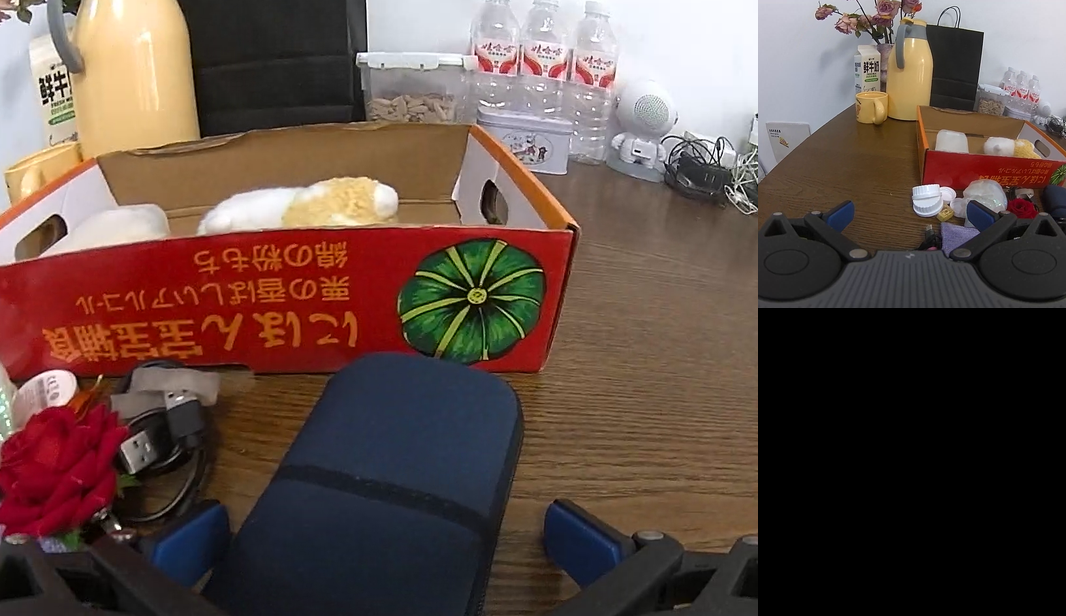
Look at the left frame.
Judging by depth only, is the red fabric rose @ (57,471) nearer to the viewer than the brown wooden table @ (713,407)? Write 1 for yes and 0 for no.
1
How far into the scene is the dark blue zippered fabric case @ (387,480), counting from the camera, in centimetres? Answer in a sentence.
Along the camera's viewing axis, the dark blue zippered fabric case @ (387,480) is 13.0 centimetres out.
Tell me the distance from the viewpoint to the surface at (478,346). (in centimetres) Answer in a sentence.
The distance from the camera to the surface at (478,346) is 20.4 centimetres.
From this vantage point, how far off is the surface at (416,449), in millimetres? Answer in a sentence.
In camera coordinates, the surface at (416,449) has a depth of 140 millimetres.
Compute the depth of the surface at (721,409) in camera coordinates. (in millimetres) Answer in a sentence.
The surface at (721,409) sits 191 millimetres from the camera.
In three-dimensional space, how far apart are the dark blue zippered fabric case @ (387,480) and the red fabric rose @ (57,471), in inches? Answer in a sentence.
The dark blue zippered fabric case @ (387,480) and the red fabric rose @ (57,471) are 4.2 inches apart.
